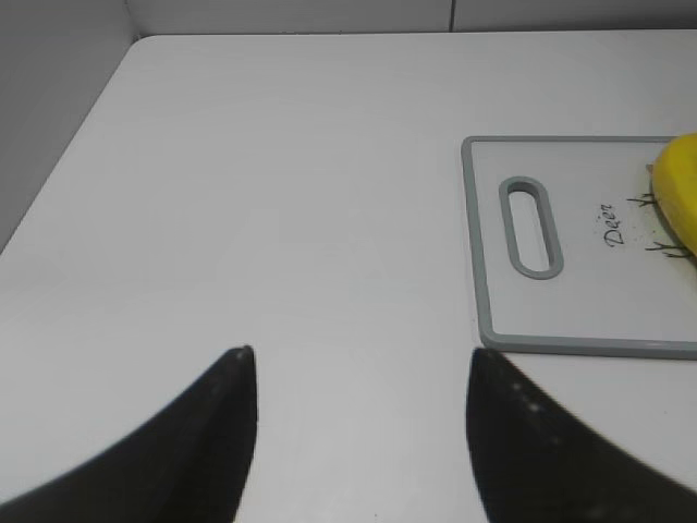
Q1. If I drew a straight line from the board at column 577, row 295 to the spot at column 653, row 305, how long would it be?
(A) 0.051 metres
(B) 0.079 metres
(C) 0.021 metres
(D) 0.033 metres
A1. (A)

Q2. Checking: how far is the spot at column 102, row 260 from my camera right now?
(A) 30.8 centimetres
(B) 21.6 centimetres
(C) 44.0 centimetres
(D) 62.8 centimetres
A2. (C)

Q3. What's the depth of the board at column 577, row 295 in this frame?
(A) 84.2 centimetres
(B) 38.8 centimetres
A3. (B)

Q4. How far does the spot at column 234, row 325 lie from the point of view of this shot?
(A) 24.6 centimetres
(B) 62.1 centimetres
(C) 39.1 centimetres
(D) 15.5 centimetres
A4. (C)

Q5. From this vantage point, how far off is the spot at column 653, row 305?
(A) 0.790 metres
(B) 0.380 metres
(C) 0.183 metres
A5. (B)

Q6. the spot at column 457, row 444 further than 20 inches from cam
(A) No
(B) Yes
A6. (A)

